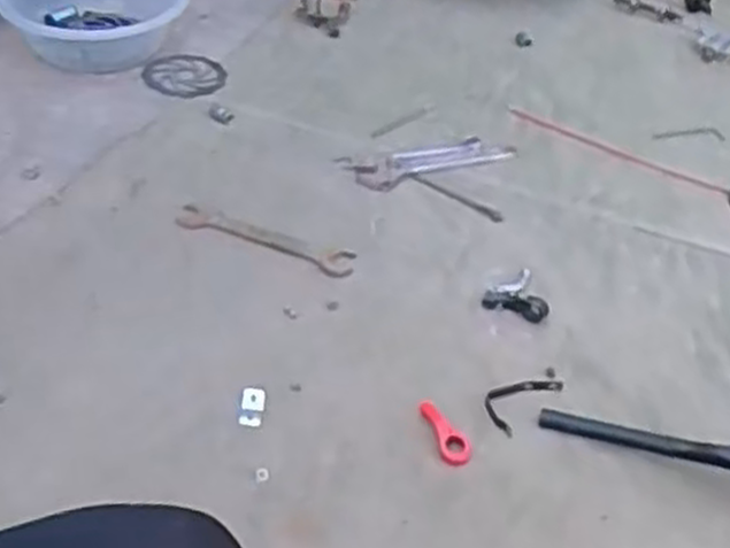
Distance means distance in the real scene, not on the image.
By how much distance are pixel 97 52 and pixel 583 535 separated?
112.3 centimetres

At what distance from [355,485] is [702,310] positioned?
54.2 cm

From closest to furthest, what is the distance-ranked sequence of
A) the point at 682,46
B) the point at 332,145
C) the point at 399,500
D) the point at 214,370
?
the point at 399,500, the point at 214,370, the point at 332,145, the point at 682,46

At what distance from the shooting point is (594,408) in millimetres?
1130

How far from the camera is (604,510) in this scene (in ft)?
3.37

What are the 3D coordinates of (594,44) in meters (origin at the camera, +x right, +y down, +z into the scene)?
(0.421, -0.425, 1.737)

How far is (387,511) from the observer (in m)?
0.98

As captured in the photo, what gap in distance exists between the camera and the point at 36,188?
1.35m

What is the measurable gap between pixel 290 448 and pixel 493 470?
224 millimetres

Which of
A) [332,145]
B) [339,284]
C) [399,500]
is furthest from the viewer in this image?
[332,145]

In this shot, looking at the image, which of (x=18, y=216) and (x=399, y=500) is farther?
(x=18, y=216)

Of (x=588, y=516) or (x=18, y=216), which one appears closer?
(x=588, y=516)

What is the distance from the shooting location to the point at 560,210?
4.547ft

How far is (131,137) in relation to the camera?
147.0 centimetres

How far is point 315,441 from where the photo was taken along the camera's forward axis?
3.451 ft

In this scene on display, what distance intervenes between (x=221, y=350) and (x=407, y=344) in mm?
234

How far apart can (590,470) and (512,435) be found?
0.293 ft

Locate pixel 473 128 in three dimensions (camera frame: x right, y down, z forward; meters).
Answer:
(0.176, -0.241, 1.536)

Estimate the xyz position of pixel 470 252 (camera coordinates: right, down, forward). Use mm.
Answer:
(147, -31, 1317)

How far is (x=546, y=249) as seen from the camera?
132.0 centimetres

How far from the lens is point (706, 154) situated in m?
1.51

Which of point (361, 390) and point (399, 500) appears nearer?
point (399, 500)

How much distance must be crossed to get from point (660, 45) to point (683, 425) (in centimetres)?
92.7
